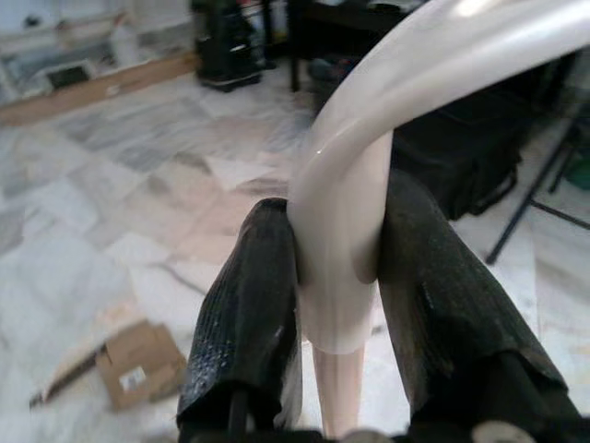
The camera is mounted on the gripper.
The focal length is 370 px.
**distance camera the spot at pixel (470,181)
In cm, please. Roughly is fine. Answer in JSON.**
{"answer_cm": 100}

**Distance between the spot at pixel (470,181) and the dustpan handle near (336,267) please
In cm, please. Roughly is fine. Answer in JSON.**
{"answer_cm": 103}

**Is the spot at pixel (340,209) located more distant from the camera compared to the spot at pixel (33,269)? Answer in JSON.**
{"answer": false}

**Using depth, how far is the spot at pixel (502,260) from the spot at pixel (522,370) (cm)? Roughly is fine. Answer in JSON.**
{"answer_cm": 105}

